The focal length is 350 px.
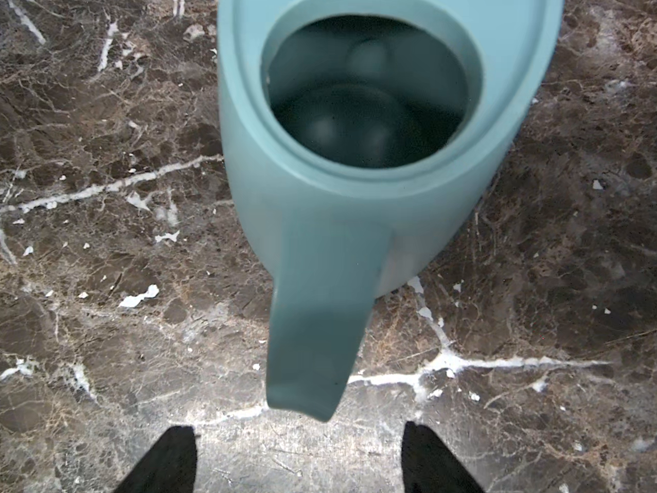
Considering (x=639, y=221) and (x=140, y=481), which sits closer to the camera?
(x=140, y=481)

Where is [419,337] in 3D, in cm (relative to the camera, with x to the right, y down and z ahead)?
(5.9, 5.7, 24.1)

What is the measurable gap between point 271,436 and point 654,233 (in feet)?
0.93

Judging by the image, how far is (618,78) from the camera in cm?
26.4

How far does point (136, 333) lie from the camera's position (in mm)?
234

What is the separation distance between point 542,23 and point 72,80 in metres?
0.31

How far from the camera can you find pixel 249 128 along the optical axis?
82 millimetres

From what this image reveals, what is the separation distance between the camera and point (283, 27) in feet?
0.27

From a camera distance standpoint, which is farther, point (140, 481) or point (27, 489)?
point (27, 489)

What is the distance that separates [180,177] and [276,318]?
0.641ft

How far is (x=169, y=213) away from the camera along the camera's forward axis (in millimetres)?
243

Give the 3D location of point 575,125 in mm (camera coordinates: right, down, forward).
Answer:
(170, -79, 259)

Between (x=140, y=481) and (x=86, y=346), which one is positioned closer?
(x=140, y=481)

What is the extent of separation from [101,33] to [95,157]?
95 millimetres

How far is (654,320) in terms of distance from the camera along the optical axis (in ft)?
0.81

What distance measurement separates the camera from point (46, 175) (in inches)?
9.56

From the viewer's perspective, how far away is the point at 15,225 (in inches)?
9.38
